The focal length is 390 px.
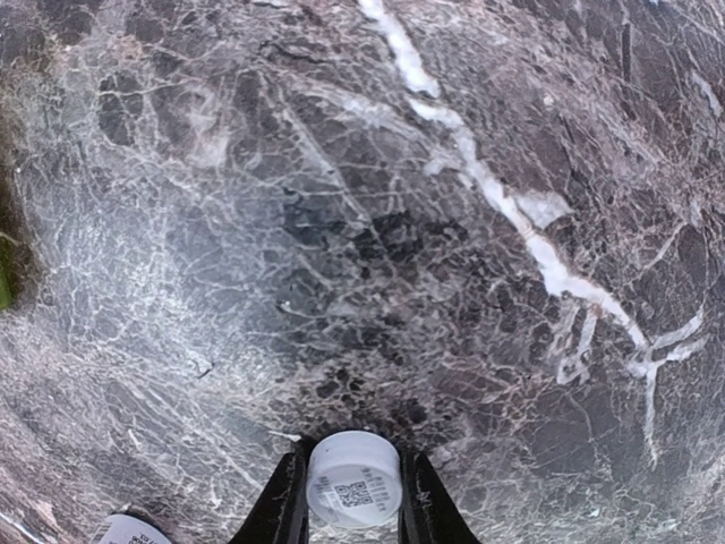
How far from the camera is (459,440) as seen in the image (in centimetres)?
9.3

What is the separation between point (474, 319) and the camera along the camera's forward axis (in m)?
0.086

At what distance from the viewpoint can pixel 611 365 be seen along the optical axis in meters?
0.087

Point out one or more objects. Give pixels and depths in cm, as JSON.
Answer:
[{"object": "white cap", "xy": [355, 477], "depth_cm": 8.2}]

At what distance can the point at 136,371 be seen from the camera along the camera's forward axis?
9.3cm

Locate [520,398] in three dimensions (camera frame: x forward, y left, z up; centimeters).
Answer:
(9.0, -4.3, -3.2)

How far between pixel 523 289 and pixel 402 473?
56 millimetres

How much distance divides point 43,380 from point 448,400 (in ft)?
0.413

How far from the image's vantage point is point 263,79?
0.076 meters

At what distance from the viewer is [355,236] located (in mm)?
83

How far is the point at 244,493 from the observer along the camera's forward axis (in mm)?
101

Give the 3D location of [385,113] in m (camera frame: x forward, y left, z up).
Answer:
(0.077, -0.007, 0.033)

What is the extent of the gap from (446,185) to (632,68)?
0.060 m

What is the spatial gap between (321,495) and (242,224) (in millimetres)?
66

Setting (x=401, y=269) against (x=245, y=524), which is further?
(x=401, y=269)

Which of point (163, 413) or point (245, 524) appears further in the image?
point (163, 413)

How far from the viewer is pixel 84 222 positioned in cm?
8.5
